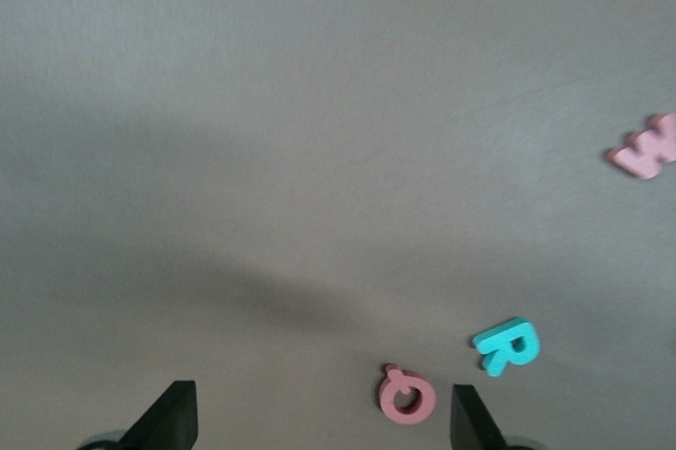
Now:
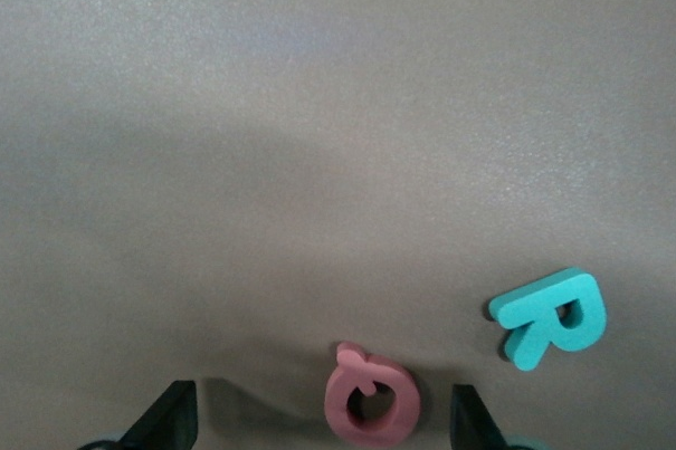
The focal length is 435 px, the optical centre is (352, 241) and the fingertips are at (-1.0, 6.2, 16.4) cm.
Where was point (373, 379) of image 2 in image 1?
[408, 385]
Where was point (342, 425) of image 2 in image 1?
[391, 412]
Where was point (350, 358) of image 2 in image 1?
[395, 373]
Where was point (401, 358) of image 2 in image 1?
[423, 372]
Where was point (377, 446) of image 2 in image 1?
[411, 423]
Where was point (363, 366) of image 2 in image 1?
[403, 378]
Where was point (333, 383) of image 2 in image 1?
[384, 387]
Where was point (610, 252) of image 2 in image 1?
[541, 308]
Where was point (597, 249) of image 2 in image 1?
[533, 307]
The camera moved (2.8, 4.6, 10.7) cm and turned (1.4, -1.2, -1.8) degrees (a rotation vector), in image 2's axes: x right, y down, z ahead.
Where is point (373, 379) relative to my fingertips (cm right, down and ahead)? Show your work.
Same point in image 1: (408, 385)
Lens distortion: small
Corrected for the turn = (408, 385) rotated by (-1.4, 1.2, 1.8) degrees = (413, 399)
Disparity in x = 413 - 373 = 40 px
Pixels from centre = 413 - 352 = 61 px
Depth = (focal length * move right - pixels from centre * move ahead) / disparity = (435 * 2.8 - 61 * 10.7) / 40 = (1218 - 652.7) / 40 = 565.3 / 40 = 14.1 cm
Right of the camera = (x - centre x) * depth / focal length = (373 - 352) * 14.1 / 435 = 0.7 cm
Down from the camera = (y - centre y) * depth / focal length = (379 - 241) * 14.1 / 435 = 4.5 cm
Offset = (right, down, depth) - fingertips = (0.7, 4.5, 14.1) - (-1.0, 6.2, 16.4) = (1.7, -1.7, -2.3) cm
Between the fingers? no
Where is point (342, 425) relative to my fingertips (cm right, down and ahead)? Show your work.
Same point in image 1: (391, 412)
Lens distortion: small
Corrected for the turn = (391, 412) rotated by (-1.4, 1.2, 1.8) degrees = (395, 426)
Disparity in x = 395 - 342 = 53 px
Pixels from centre = 395 - 352 = 43 px
Depth = (focal length * move right - pixels from centre * move ahead) / disparity = (435 * 2.8 - 43 * 10.7) / 53 = (1218 - 460.1) / 53 = 757.9 / 53 = 14.3 cm
Right of the camera = (x - centre x) * depth / focal length = (342 - 352) * 14.3 / 435 = -0.3 cm
Down from the camera = (y - centre y) * depth / focal length = (425 - 241) * 14.3 / 435 = 6.0 cm
Offset = (right, down, depth) - fingertips = (-0.3, 6.0, 14.3) - (-1.0, 6.2, 16.4) = (0.7, -0.2, -2.1) cm
Between the fingers? yes
